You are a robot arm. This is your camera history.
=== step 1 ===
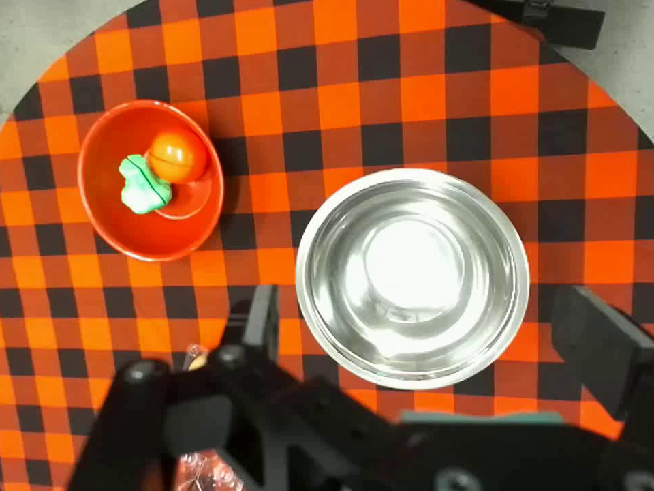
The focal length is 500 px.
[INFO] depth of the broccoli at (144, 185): 0.50 meters
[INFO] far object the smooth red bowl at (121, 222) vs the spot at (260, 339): the smooth red bowl at (121, 222)
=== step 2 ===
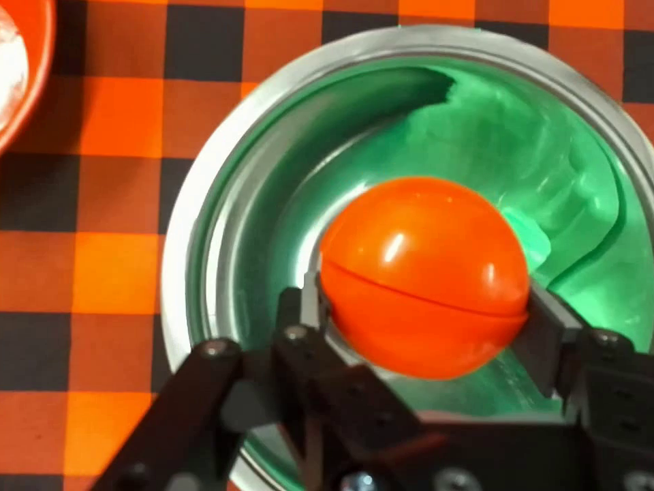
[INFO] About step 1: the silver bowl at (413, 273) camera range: 0.50 meters
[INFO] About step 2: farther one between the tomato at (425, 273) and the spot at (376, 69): the spot at (376, 69)
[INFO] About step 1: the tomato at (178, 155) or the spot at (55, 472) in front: the tomato at (178, 155)
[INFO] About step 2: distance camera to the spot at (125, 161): 0.25 meters
